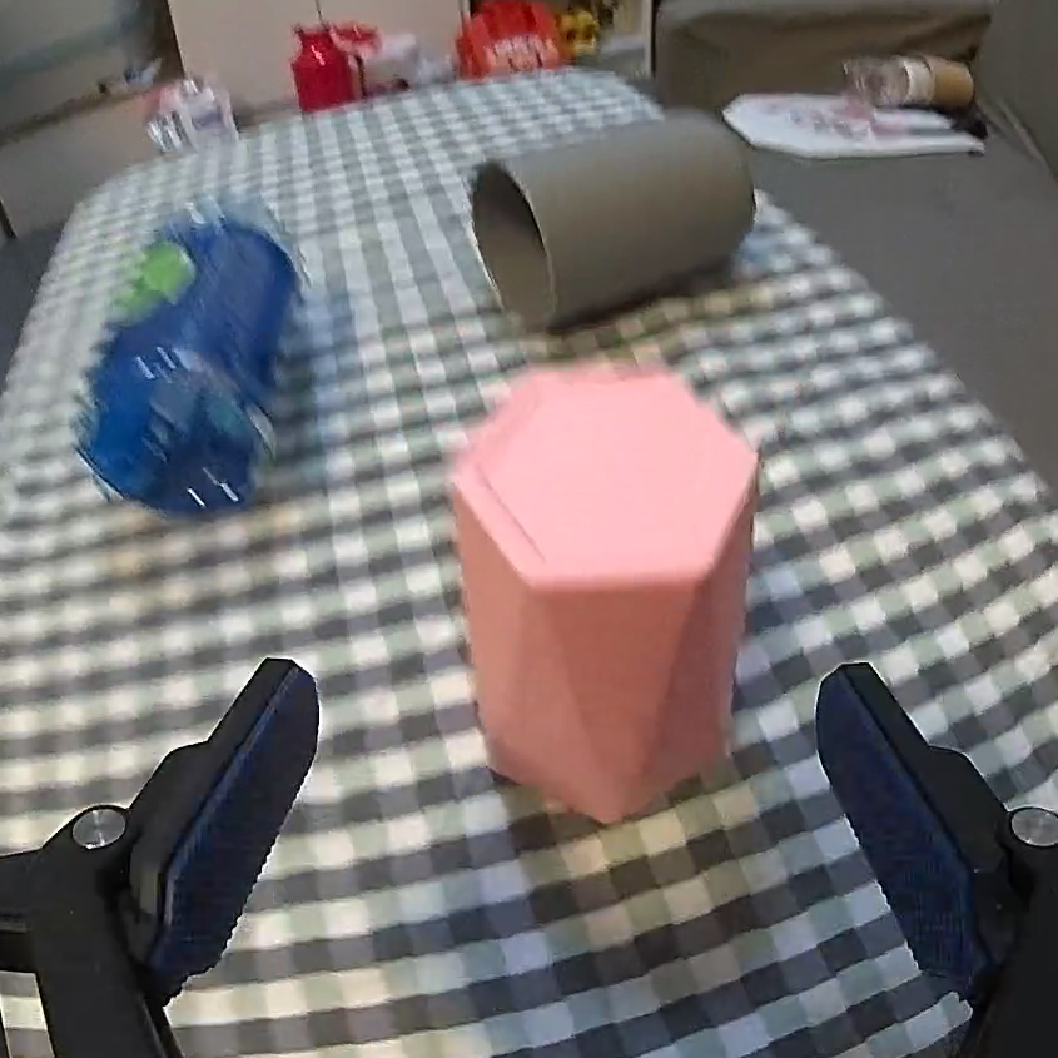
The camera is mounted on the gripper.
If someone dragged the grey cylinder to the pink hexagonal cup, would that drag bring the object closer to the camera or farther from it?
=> closer
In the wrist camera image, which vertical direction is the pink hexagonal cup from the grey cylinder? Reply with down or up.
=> down
